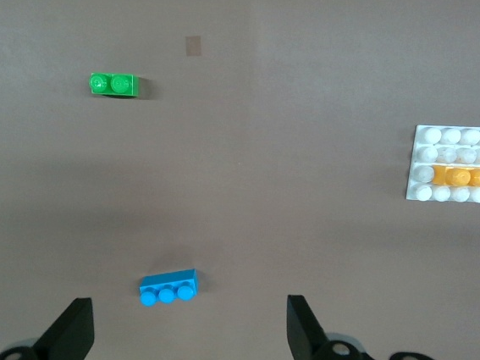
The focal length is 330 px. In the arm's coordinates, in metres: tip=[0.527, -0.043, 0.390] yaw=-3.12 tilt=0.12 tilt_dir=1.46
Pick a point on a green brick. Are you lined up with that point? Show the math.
Green brick: pixel (120, 85)
Going straight down, the gripper lands at: (210, 166)
Gap right in the picture ≈ -0.127 m
Gap up in the picture ≈ 0.131 m
Picture right, in the arm's axes = (cos(yaw), sin(yaw)) = (cos(-3.12), sin(-3.12)) = (-1.000, -0.022)
Picture up, in the arm's axes = (-sin(yaw), cos(yaw)) = (0.022, -1.000)
Move = gap right × picture right + gap up × picture up = -0.127 × (-1.000, -0.022) + 0.131 × (0.022, -1.000) = (0.130, -0.128) m
Target = tip + move = (0.527, -0.043) + (0.130, -0.128) = (0.657, -0.171) m
Distance to move = √(0.130² + (-0.128)²) = 0.182 m
Lined up (within 0.02 m)? 0.182 ≥ 0.02, so no
